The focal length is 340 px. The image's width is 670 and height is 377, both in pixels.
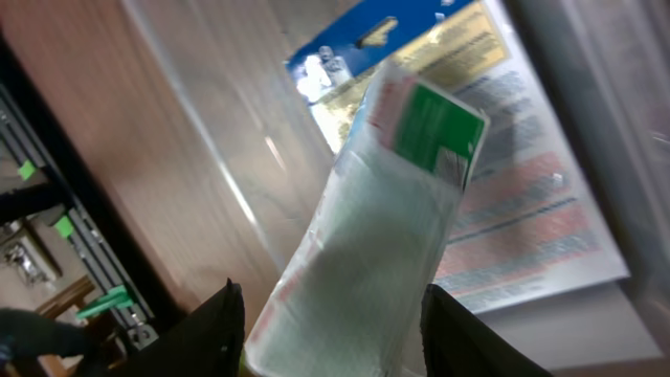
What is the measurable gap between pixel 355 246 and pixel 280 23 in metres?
0.157

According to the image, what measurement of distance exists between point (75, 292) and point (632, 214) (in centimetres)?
236.5

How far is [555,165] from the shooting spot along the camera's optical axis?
0.146m

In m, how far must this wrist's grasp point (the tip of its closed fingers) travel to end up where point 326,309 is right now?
0.015

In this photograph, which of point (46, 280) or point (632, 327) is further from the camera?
point (46, 280)

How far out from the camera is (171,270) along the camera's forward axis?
1.063ft

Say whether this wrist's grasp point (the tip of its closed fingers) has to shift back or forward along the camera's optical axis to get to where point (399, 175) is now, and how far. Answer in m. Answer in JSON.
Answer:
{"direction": "forward", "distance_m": 0.029}

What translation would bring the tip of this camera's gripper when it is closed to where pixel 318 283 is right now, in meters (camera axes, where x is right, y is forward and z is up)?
(-0.004, 0.016, 0.004)

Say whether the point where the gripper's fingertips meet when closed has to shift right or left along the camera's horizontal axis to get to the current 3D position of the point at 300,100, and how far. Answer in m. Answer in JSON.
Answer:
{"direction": "left", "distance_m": 0.020}

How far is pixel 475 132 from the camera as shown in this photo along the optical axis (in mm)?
133

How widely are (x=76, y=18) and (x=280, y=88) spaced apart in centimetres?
19.4

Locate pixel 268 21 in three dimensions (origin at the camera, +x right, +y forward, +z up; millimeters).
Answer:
(-40, 211, 103)

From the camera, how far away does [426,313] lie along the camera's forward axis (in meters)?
0.090

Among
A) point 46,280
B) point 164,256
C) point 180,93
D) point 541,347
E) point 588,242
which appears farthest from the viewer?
point 46,280

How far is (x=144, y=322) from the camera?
1.092ft

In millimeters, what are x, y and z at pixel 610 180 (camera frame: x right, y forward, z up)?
(139, 167, 3)

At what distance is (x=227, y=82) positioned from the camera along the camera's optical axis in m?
0.236

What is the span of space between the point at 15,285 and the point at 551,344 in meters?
3.195

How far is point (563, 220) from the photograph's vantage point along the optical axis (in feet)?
0.495

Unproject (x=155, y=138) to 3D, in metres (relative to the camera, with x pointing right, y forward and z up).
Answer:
(-0.146, 0.279, 0.040)

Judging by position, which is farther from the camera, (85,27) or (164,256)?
(164,256)

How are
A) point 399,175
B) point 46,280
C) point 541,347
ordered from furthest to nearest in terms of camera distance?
point 46,280, point 541,347, point 399,175

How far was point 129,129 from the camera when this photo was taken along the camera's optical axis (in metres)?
0.288

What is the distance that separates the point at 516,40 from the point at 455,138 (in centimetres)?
5.1

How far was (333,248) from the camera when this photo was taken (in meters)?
0.114

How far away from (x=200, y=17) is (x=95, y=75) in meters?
0.125
